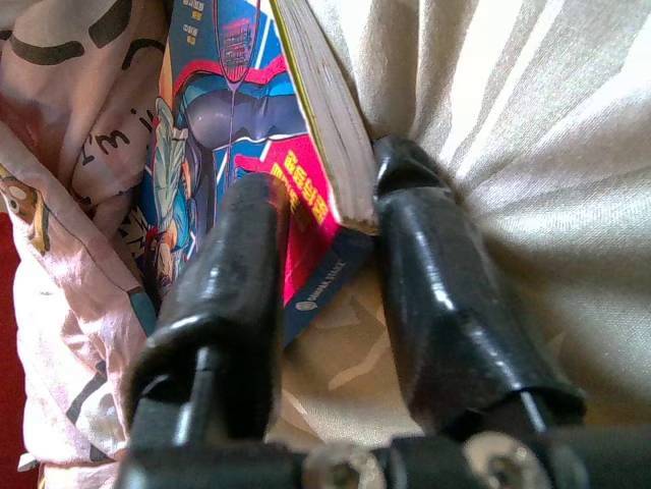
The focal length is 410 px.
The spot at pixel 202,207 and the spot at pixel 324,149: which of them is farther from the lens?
the spot at pixel 202,207

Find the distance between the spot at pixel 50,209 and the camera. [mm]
237 millimetres

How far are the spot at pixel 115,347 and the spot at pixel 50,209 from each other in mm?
90 millimetres

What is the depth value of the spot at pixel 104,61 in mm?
203 millimetres

